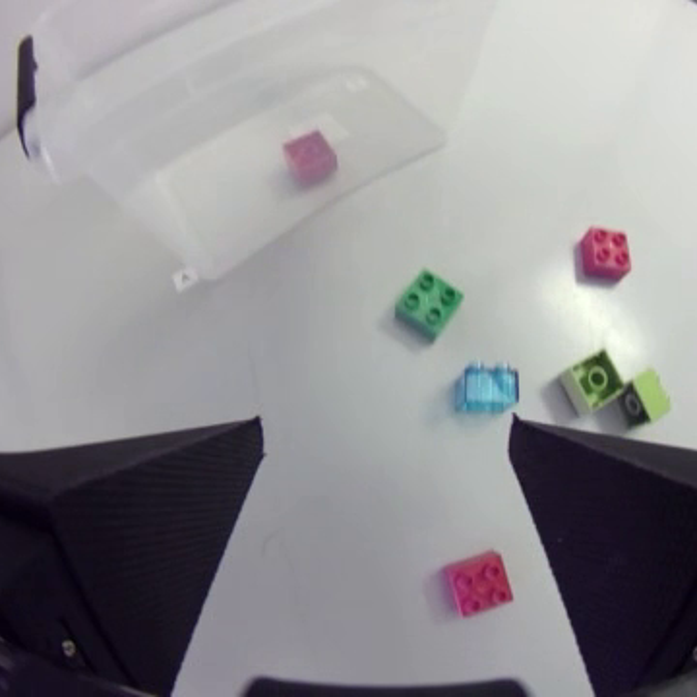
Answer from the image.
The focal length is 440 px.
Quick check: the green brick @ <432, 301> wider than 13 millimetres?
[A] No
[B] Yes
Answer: B
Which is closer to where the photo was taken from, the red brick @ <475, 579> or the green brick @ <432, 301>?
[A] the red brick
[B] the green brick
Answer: A
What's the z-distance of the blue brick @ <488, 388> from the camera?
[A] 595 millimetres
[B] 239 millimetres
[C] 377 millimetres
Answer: B
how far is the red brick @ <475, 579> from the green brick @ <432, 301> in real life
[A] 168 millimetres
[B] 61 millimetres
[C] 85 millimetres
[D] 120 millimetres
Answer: A
